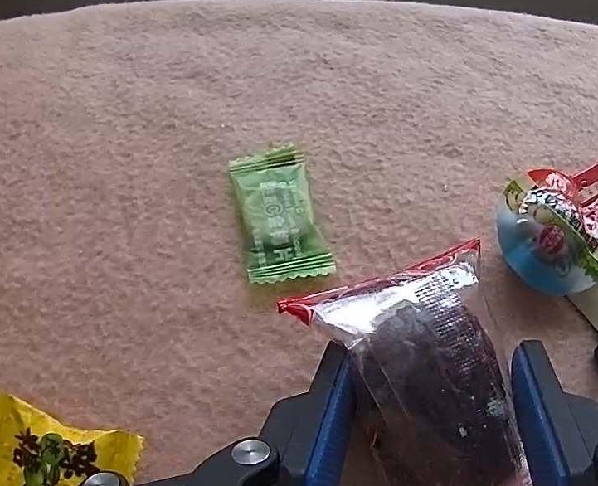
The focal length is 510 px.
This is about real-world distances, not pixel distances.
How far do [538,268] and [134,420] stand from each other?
11.9 centimetres

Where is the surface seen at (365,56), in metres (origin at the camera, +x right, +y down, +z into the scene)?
(0.025, -0.076, 0.198)

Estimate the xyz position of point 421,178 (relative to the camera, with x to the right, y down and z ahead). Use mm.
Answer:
(41, -22, 167)

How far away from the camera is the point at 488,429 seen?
0.101 metres

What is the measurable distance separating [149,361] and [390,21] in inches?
6.86

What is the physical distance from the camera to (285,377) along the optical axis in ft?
0.426

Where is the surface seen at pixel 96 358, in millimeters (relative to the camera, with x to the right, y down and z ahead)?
(-56, 31, 129)

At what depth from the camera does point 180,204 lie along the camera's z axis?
0.156m

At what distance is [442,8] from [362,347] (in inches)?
7.44

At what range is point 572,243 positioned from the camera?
0.134m

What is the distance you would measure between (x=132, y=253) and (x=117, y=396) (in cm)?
4.2

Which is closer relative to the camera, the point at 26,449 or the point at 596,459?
the point at 596,459

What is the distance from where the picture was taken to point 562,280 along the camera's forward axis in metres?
0.136

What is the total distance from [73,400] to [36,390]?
1.2 cm

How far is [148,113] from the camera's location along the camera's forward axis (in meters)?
0.175

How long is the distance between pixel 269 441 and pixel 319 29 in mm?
176

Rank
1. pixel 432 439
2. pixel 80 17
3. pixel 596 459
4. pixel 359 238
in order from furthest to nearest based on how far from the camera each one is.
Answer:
pixel 80 17 > pixel 359 238 > pixel 432 439 > pixel 596 459

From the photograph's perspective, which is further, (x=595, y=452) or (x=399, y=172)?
(x=399, y=172)

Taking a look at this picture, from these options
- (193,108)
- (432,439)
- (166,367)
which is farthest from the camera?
(193,108)

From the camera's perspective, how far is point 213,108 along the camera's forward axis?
17.7 centimetres

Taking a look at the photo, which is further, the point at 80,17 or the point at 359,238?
the point at 80,17

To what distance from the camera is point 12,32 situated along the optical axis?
198mm

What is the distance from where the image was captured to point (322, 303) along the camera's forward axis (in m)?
0.119
